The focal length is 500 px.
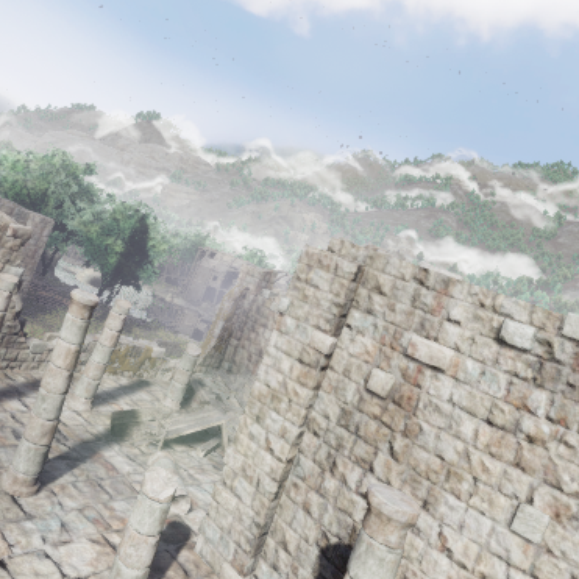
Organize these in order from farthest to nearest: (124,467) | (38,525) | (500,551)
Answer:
1. (124,467)
2. (38,525)
3. (500,551)

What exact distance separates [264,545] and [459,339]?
540cm

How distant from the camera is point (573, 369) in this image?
7.90 m

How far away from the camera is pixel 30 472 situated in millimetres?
10115

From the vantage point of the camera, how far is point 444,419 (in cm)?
875

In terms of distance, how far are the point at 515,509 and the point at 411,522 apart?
293 cm

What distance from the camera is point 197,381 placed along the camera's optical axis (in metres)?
20.5

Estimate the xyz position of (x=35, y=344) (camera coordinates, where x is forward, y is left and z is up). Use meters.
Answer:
(16.02, 8.17, -1.66)

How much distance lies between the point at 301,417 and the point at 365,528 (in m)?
3.77

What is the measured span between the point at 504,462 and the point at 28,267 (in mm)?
25961

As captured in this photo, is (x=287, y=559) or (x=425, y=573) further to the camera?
(x=287, y=559)

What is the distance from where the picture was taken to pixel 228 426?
18737 millimetres

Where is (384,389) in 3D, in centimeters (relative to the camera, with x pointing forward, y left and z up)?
(921, -164, -167)

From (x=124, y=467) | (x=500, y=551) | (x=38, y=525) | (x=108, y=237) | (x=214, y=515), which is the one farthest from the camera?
(x=108, y=237)

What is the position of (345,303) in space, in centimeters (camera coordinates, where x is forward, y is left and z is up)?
(967, -104, -20)

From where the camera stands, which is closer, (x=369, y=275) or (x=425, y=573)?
(x=425, y=573)

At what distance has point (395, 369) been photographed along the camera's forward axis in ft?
30.5

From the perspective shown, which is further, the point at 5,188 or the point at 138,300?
the point at 138,300

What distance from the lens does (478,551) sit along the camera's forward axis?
825cm

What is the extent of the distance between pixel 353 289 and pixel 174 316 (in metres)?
67.2

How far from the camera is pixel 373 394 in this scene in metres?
9.43

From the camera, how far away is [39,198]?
36153mm

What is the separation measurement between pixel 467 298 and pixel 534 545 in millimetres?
3571
